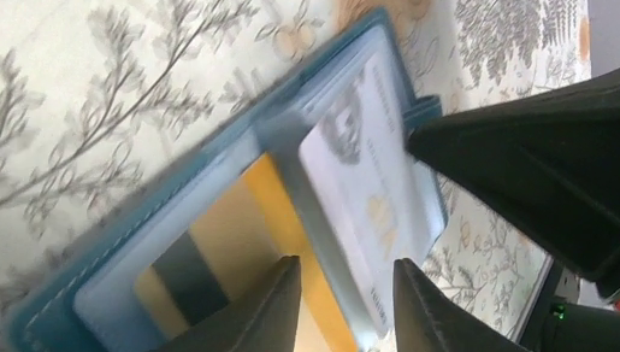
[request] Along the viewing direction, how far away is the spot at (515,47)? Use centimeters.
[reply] Approximately 31.7 cm.
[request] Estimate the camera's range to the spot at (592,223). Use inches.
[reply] Somewhere near 6.7 in.
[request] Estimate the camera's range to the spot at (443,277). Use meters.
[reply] Roughly 0.250 m.
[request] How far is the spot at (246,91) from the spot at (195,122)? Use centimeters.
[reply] It's about 1.9 cm.
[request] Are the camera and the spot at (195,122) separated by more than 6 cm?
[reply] Yes.
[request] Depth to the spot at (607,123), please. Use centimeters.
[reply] Estimated at 15.8 cm.
